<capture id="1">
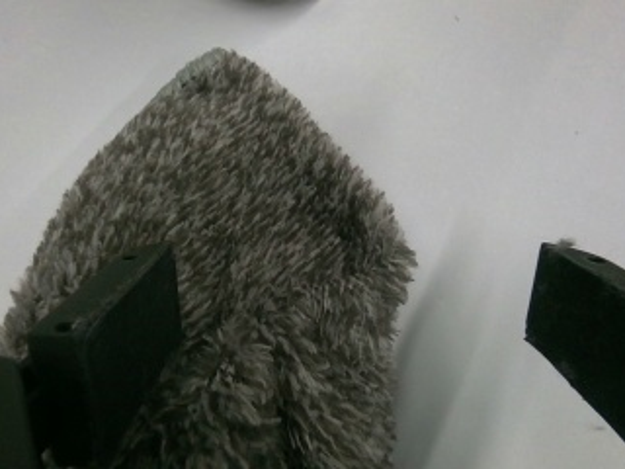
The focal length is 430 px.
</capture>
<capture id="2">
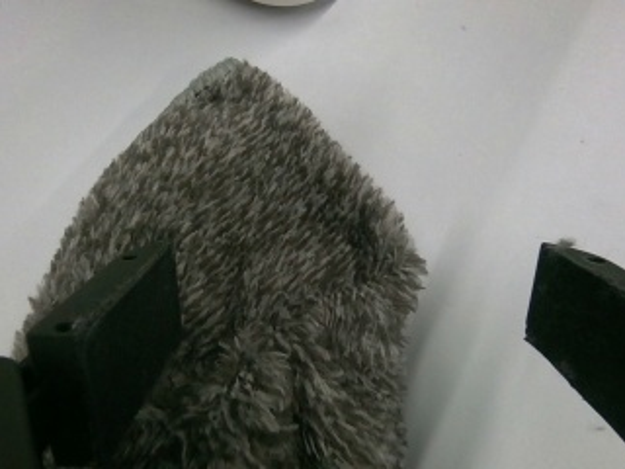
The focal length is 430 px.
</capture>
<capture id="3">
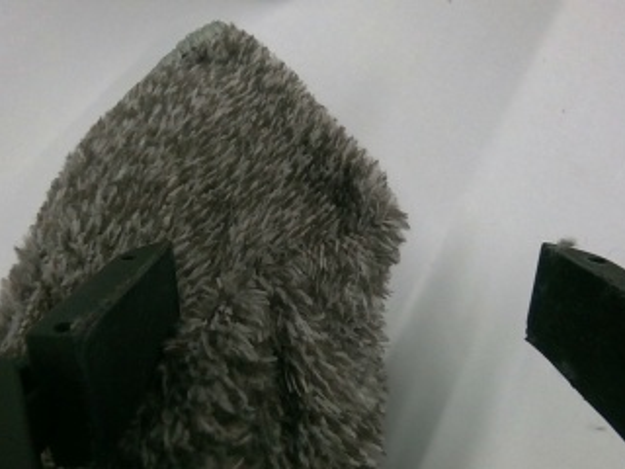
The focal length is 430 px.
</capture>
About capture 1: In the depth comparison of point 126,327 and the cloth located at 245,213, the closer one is point 126,327.
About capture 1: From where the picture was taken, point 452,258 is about 13.8 cm away.
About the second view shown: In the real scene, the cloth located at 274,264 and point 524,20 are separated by 15.5 cm, point to point.
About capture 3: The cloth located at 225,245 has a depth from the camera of 11.9 cm.
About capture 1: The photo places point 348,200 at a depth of 12.6 cm.
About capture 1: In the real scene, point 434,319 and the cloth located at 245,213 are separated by 6.7 cm, point to point.
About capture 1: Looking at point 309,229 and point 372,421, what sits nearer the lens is point 372,421.
